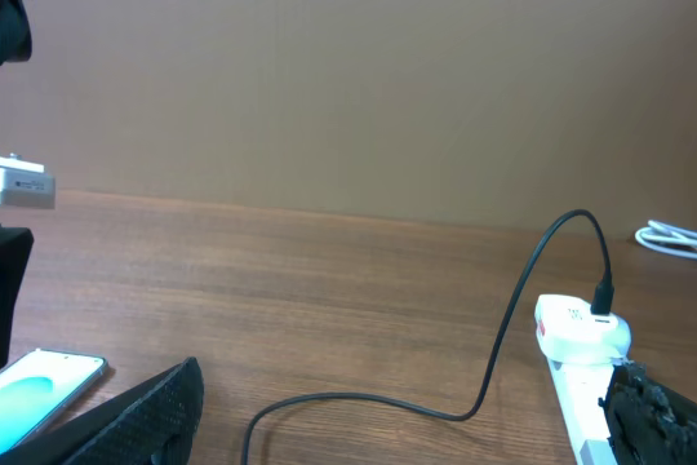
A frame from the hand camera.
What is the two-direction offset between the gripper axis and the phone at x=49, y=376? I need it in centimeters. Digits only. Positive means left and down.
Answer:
(27, 16)
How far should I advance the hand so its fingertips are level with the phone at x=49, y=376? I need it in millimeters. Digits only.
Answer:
166
